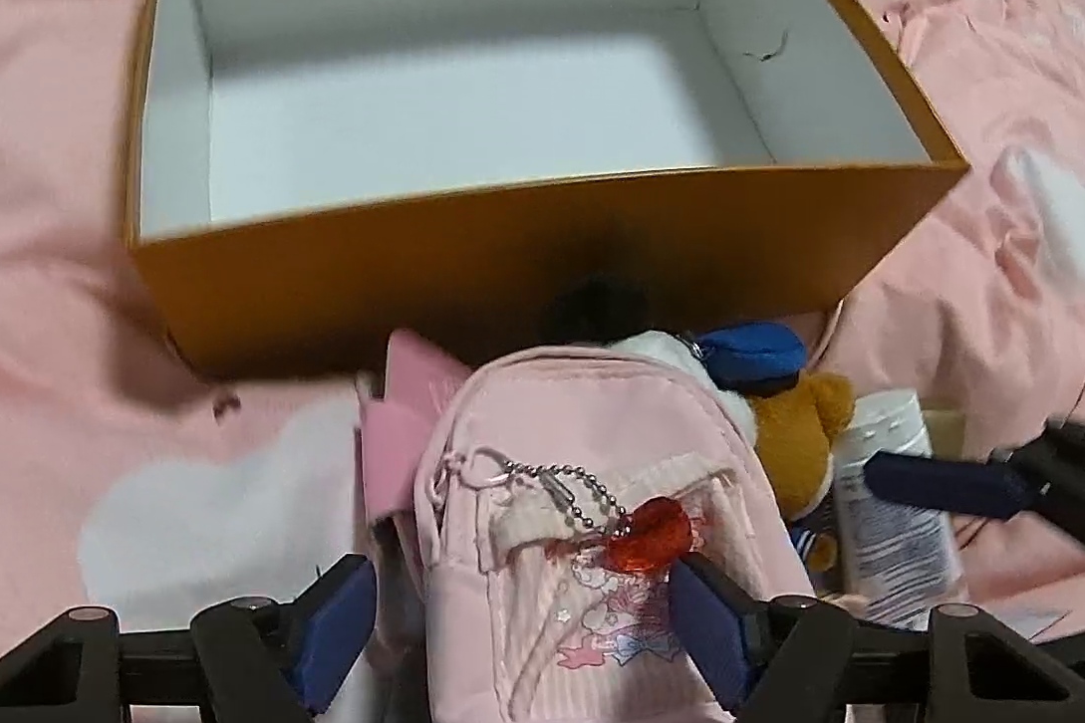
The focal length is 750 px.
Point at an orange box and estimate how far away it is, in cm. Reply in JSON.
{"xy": [430, 90], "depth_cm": 36.6}
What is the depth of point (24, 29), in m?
0.268
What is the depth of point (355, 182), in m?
0.341
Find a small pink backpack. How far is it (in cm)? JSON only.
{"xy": [558, 665], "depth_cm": 14.0}
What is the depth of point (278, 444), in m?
0.209
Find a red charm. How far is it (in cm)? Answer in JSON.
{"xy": [658, 535], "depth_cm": 15.4}
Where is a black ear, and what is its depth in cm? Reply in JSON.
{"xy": [602, 310], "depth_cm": 23.9}
